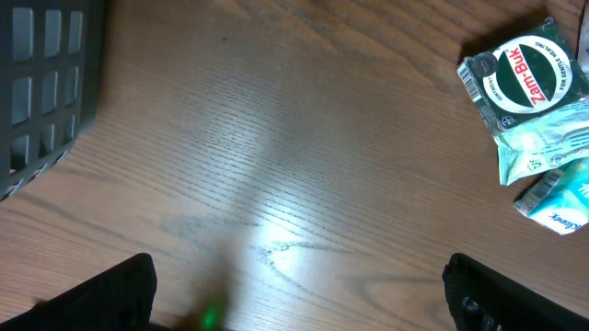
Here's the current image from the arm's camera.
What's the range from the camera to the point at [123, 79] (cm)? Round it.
25 cm
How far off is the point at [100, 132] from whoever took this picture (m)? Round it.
0.27 m
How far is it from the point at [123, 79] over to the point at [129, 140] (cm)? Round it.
5 cm
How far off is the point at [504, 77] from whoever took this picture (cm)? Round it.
22 cm
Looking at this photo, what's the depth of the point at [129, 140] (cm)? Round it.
27 cm
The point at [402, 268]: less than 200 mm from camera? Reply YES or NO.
NO
